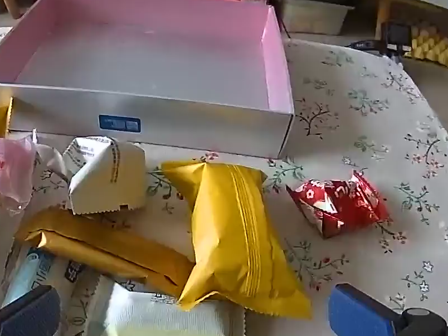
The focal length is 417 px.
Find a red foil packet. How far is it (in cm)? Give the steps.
Location: (340, 203)
Edge pixels: (330, 179), (347, 232)
Span in the image = √((347 − 330)² + (232 − 179)²) = 56 px
Physical span ≈ 3.6 cm
Depth = focal length × physical span / span in the image = 417 × 3.6 / 56 = 26.8 cm
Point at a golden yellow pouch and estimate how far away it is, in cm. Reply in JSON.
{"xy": [237, 237], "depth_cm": 21.3}
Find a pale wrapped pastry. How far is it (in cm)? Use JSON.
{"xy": [169, 332], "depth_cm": 20.4}
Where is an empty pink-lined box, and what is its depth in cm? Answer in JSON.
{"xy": [142, 59], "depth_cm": 39.2}
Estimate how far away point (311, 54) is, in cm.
42.9
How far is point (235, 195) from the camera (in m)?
0.230
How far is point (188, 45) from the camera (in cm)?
41.6
